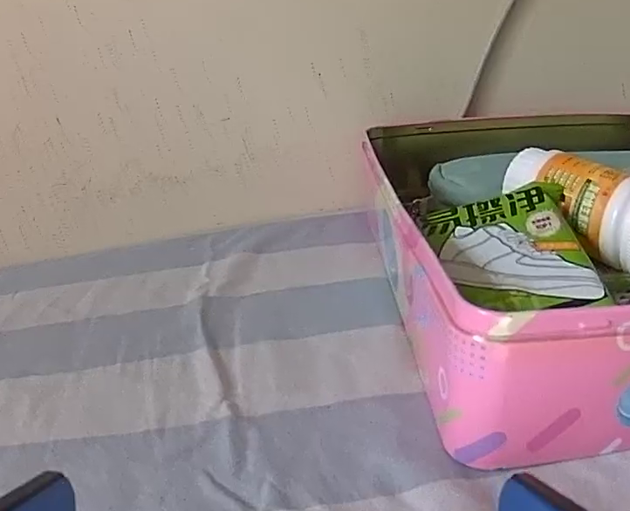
- Do you think pixel (104, 5) or pixel (297, 362) is closer to the camera?
- Pixel (297, 362)
- How far away does the striped cloth at pixel (126, 358) sit from the point where this was shot? (in cm)
- 32.1 centimeters
- How far off is the bottle at pixel (606, 206) from whoever took this picture? (in cm)
- 29.0 centimeters
- Which one is deeper in the image, pixel (519, 200) or pixel (450, 94)?
- Pixel (450, 94)
- depth from camera for pixel (155, 92)
(in cm)
- 43.2 centimeters
- Checking: how far is pixel (40, 64) from my camera right now? (in cm)
- 40.7 centimeters
- Distance between the striped cloth at pixel (126, 358) and pixel (450, 94) please
(in cm)
- 30.1 centimeters
